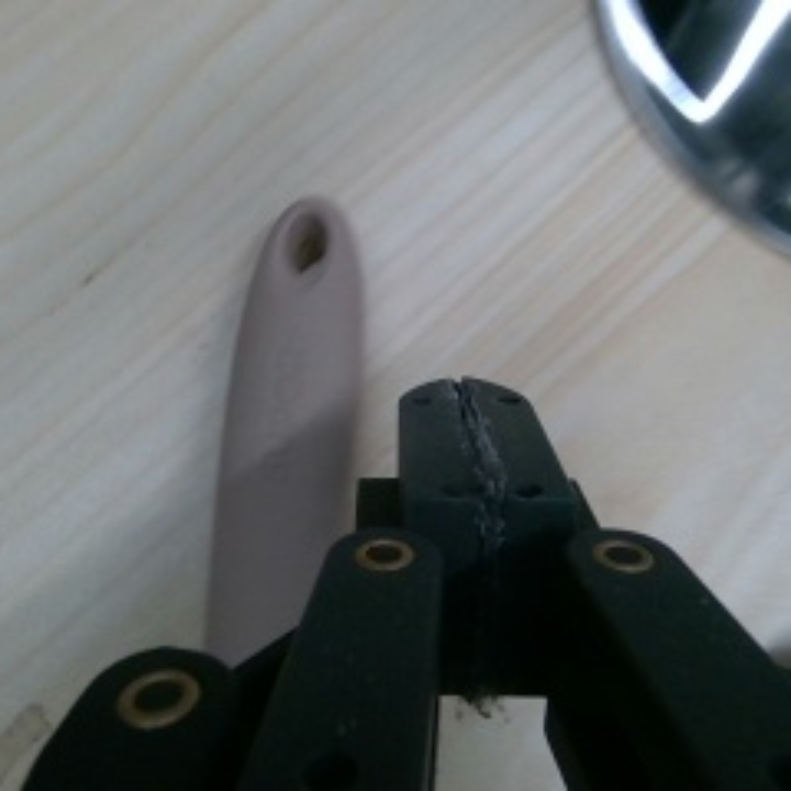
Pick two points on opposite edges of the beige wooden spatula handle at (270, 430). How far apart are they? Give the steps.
True size ≈ 2.3 cm
Edges: (225, 426), (353, 438)
Apparent size = √((353 - 225)² + (438 - 426)²) = 129 px
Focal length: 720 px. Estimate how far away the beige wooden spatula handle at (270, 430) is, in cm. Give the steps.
Distance from the camera = focal length × true size / apparent size = 720 × 2.3 / 129 = 12.8 cm
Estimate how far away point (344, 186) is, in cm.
14.5
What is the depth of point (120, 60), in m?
0.149
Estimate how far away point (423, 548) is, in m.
0.074
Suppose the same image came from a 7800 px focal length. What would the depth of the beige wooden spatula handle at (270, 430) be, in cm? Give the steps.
Distance from the camera = focal length × true size / apparent size = 7800 × 2.3 / 129 = 139.1 cm
